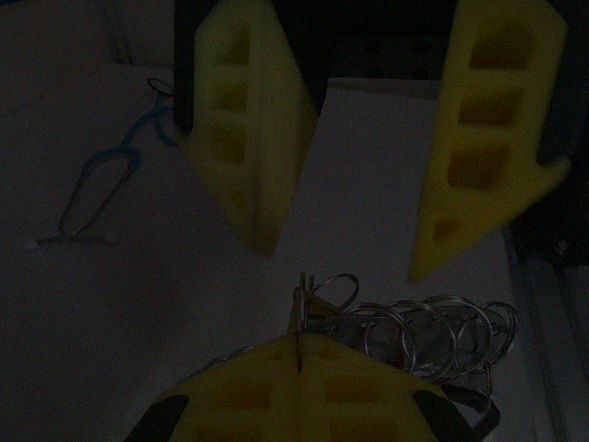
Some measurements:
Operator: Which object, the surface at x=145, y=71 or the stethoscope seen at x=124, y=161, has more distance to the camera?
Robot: surface at x=145, y=71
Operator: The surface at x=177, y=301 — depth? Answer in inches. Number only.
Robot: 11.8
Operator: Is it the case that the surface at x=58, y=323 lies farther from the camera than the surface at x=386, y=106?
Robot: no
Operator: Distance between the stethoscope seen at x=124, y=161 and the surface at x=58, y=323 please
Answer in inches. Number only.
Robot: 9.3
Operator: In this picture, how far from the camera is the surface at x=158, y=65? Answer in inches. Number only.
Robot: 31.0
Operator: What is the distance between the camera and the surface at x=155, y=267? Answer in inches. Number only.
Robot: 12.8
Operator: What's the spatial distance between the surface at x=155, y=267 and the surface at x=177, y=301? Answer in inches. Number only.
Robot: 1.8
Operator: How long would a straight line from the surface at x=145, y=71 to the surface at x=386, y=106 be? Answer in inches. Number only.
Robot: 18.3
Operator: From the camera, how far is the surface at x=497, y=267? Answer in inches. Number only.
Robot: 12.8
